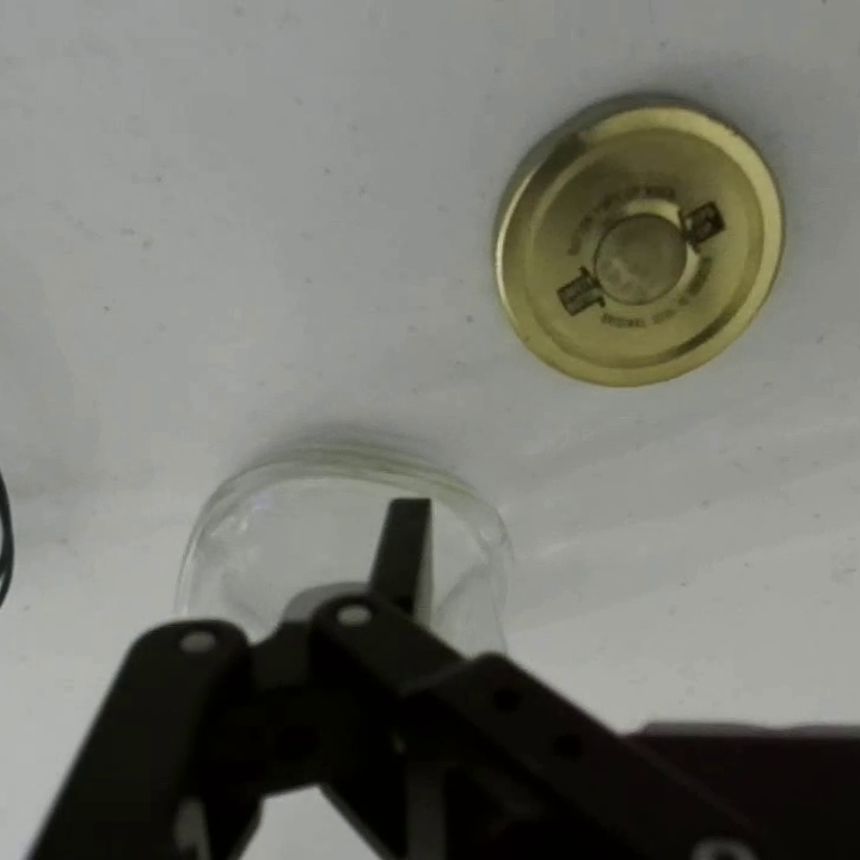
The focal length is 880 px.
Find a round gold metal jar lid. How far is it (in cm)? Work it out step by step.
Pixel: (643, 213)
Endpoints: (560, 369), (711, 117)
Size in pixels = sqrt((711 - 560)^2 + (369 - 117)^2) = 294 px
Physical size ≈ 6.6 cm
Depth = focal length * physical size / size in pixels = 880 * 6.6 / 294 = 19.8 cm
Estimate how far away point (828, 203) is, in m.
0.206
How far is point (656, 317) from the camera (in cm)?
20.9
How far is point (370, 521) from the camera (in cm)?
23.7
